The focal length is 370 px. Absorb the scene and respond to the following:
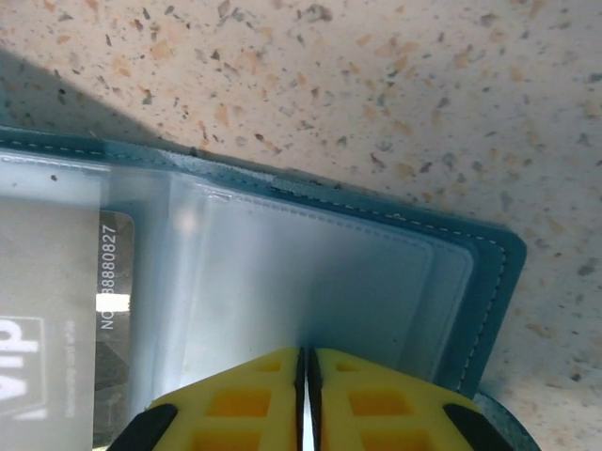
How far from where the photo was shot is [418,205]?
83 millimetres

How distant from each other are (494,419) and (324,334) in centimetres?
4.5

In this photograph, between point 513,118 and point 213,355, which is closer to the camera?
point 513,118

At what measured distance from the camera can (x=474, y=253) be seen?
0.083 m

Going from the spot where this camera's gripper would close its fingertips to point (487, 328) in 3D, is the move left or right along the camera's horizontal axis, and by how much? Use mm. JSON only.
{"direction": "right", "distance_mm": 42}

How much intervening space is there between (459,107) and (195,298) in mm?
78

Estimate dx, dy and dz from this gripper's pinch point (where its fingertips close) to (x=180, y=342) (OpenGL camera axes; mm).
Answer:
(-35, 4, -7)

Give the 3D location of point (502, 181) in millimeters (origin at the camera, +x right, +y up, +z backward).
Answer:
(43, 10, -79)

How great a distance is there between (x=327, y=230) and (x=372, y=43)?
0.137 ft

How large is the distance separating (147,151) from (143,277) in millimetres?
32

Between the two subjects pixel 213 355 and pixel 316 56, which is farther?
pixel 213 355

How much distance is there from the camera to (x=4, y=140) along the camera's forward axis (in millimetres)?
84

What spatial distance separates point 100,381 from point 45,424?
0.063 ft

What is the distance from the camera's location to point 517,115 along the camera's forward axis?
75mm

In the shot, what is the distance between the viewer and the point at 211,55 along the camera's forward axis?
8.4cm

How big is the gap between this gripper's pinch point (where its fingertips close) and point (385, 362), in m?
0.020

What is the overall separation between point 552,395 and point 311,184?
3.07 inches

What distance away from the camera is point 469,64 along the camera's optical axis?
74 millimetres

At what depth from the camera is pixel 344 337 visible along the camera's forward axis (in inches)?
3.67

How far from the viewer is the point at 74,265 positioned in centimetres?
8.8

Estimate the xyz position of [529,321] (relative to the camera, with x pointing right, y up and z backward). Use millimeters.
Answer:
(53, -22, -85)

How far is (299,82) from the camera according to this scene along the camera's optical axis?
81 millimetres

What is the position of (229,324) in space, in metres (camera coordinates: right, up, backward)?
(-0.019, -0.025, -0.097)

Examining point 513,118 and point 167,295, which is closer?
point 513,118
